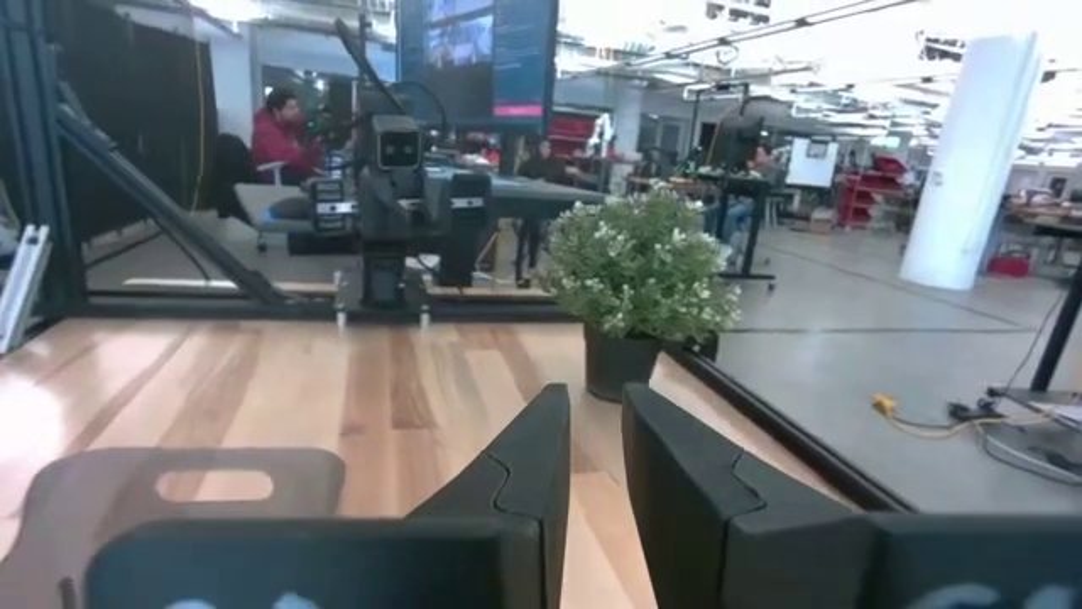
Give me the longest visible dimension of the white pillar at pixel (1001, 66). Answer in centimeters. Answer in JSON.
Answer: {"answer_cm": 211}
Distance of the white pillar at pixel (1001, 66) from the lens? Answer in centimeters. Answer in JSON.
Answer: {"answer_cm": 446}
